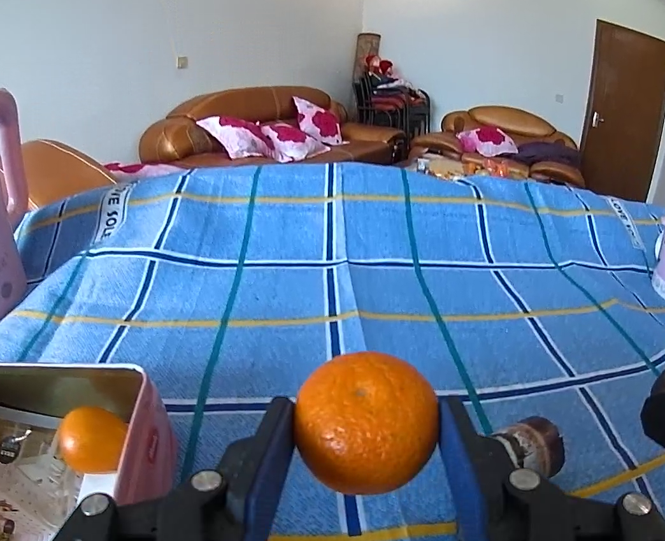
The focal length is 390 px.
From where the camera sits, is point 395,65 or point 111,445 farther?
point 395,65

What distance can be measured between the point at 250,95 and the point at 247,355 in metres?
2.81

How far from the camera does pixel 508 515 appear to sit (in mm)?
61

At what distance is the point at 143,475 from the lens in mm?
122

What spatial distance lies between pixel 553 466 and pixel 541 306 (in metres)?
0.18

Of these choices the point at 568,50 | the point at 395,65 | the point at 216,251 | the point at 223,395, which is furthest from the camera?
the point at 395,65

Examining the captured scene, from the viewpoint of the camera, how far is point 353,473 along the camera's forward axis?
0.310 feet

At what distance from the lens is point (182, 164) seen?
2007mm

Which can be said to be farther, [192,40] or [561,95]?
[561,95]

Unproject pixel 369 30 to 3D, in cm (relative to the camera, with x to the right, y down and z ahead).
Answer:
(36.9, -281.5, 392.4)

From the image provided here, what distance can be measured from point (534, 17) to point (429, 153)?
2.10 m

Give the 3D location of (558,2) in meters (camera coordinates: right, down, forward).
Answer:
(2.231, -2.887, 2.821)

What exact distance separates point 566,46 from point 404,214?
13.662ft

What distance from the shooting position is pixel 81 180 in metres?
0.91

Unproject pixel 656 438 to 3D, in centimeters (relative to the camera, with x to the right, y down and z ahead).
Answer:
(11.2, 5.6, 9.1)

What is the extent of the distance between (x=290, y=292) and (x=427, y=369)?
0.413 ft

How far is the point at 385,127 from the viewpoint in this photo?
11.355 feet

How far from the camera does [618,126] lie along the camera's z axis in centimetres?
302.7

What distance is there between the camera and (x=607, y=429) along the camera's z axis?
0.565 ft

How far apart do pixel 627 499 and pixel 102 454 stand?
19.2 centimetres

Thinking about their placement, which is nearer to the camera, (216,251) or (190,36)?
(216,251)

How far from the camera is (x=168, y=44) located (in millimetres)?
2121

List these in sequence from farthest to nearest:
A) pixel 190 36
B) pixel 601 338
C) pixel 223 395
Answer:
pixel 190 36, pixel 601 338, pixel 223 395
